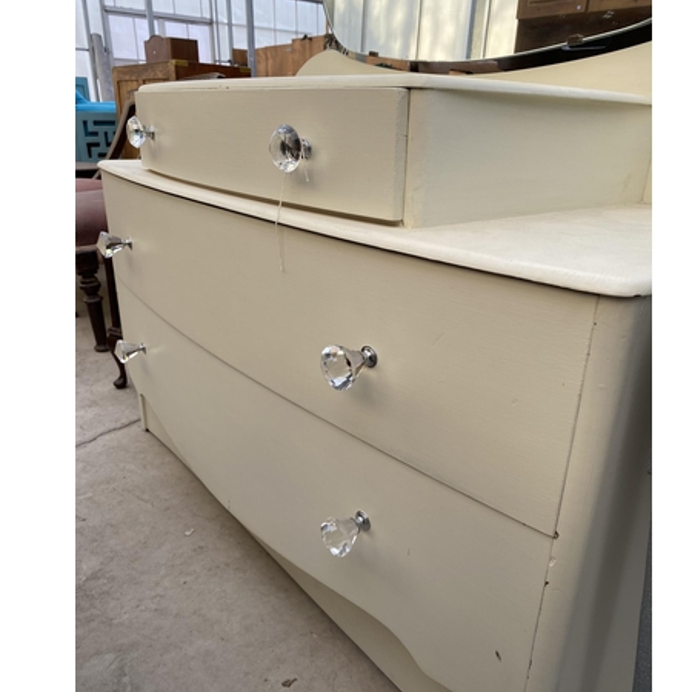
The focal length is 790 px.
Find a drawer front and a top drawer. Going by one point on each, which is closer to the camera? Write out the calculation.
Drawer front: at (409, 309), depth ≈ 103.6 cm
Top drawer: at (251, 123), depth ≈ 122.2 cm
Compare the depths: 103.6 < 122.2
Closer to the camera: drawer front
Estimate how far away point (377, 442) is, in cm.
114.6
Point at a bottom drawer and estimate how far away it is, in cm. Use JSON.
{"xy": [334, 472], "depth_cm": 124.9}
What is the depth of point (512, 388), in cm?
96.1
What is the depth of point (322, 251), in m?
1.13
